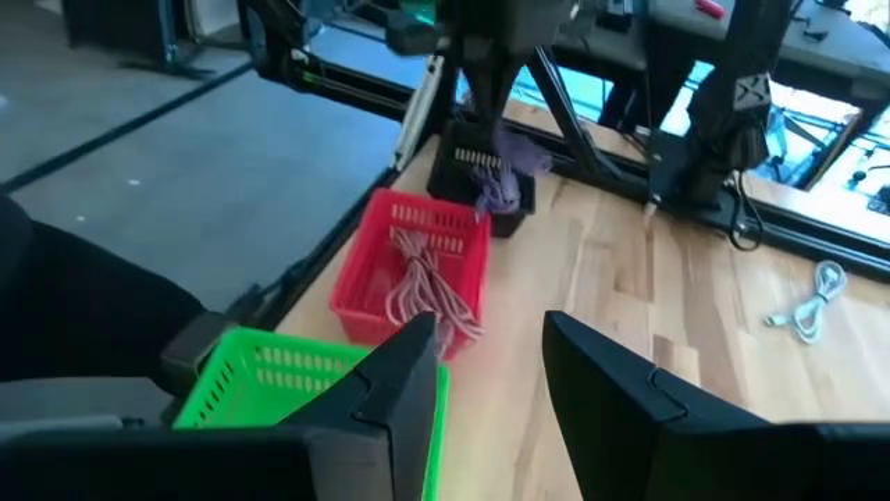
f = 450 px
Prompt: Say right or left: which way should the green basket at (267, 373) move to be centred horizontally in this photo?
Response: Right

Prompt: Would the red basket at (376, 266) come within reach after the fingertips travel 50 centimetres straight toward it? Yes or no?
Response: Yes

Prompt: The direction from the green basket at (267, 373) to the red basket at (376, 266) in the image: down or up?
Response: Up

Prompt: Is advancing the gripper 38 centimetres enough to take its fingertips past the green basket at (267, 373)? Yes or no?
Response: Yes

